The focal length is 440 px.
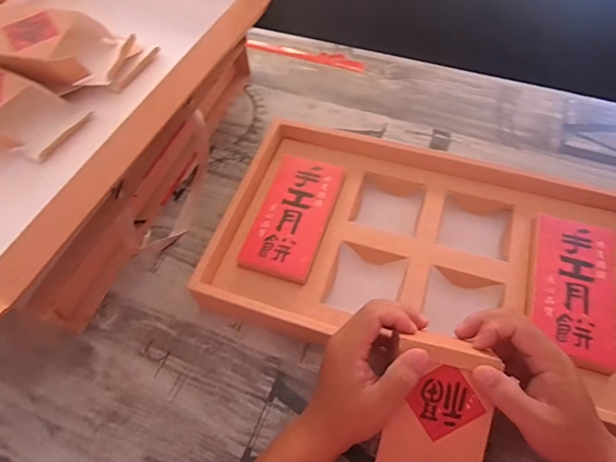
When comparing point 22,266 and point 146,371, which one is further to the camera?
point 146,371

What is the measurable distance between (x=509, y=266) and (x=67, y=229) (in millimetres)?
474

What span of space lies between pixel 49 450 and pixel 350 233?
0.403 m

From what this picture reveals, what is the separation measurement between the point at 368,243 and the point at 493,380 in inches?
9.06

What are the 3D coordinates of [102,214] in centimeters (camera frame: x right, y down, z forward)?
(-24.7, -2.1, 53.1)

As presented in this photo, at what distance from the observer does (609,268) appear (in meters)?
0.483

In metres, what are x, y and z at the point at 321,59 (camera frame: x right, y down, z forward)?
(0.025, -0.311, 0.782)

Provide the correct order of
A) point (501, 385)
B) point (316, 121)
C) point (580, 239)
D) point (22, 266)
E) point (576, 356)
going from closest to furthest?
point (501, 385), point (22, 266), point (576, 356), point (580, 239), point (316, 121)

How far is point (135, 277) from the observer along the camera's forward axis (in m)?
0.566

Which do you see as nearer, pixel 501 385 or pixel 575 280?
pixel 501 385

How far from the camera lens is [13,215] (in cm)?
49.6

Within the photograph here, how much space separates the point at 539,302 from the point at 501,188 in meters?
0.161

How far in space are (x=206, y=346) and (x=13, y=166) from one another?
310mm

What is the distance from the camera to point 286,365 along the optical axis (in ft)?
1.642

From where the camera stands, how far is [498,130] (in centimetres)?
67.2

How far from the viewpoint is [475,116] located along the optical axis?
0.693m

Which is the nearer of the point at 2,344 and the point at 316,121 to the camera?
the point at 2,344

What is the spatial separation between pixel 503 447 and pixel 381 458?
0.146 m

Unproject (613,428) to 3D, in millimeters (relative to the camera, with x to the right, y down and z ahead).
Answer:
(281, 181, 401)

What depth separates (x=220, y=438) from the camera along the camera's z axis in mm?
464

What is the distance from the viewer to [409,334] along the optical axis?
37.6 centimetres

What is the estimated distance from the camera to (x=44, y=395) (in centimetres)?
49.7

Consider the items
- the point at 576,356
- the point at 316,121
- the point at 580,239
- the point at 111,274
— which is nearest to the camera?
the point at 576,356
